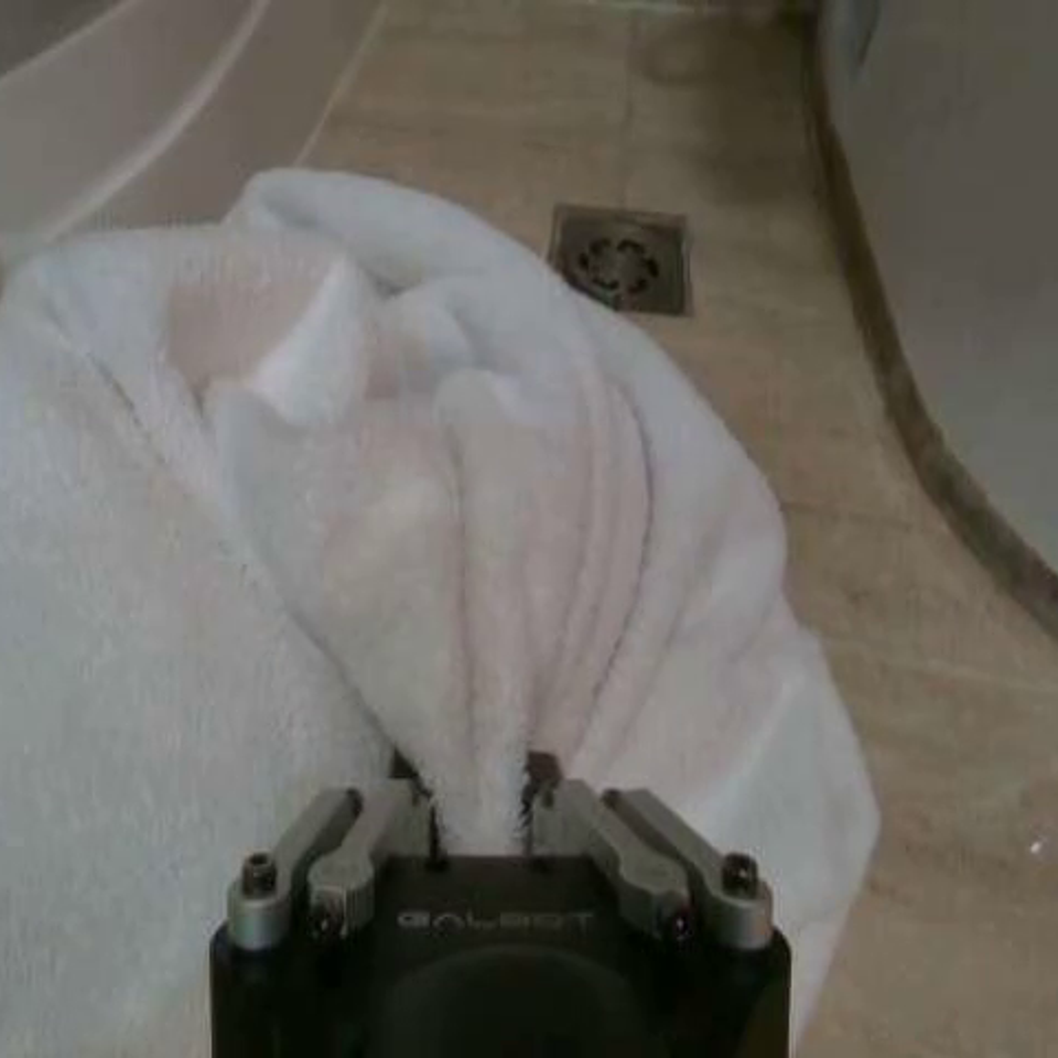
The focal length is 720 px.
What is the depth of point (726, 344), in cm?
46.2
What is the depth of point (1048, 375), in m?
0.312
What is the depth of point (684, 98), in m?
0.606
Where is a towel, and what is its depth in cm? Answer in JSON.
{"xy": [73, 585], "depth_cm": 19.1}
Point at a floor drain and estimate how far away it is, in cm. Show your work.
Pixel: (618, 254)
Opposite edges: (549, 254), (685, 266)
Apparent size = √((685 − 549)² + (266 − 254)²) = 137 px
Real size ≈ 9.6 cm
Depth = focal length × real size / apparent size = 720 × 9.6 / 137 = 50.5 cm
